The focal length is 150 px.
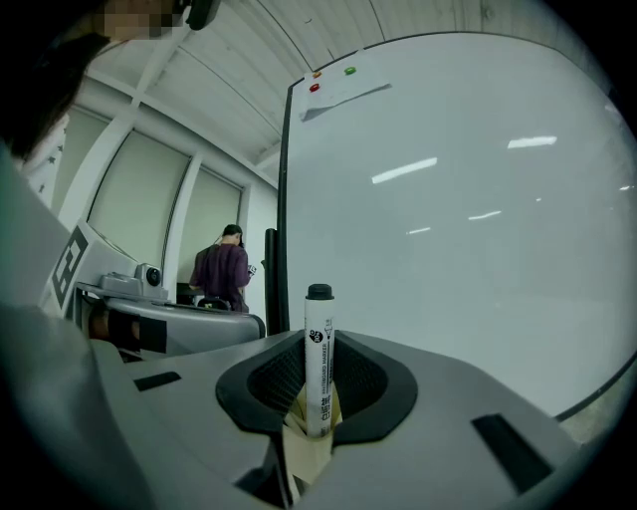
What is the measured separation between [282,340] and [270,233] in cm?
18.3

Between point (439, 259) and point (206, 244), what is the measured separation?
5.536 feet

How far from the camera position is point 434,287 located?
132 mm

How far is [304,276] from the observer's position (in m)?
0.219

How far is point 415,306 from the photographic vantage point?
0.140 m

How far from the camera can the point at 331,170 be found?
0.210m

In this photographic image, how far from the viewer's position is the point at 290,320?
0.725 feet

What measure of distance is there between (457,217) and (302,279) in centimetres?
21.0

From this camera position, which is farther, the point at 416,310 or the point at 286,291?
the point at 286,291

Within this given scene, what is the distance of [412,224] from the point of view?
0.488ft

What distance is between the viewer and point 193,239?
1.179 meters

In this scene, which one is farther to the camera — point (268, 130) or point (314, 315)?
point (268, 130)

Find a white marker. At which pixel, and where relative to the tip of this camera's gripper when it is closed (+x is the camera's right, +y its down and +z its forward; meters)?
(318, 365), offset (0.007, 0.017, -0.024)

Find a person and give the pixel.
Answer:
(224, 269)

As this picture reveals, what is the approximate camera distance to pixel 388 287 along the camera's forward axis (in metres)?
0.158

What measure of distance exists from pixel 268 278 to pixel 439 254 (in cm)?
22.8

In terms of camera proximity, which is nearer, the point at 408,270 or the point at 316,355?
the point at 316,355

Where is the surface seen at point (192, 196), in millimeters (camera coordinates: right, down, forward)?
(-1250, -557, 1170)

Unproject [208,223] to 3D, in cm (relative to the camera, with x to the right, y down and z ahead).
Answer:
(-111.8, -29.8, 130.0)
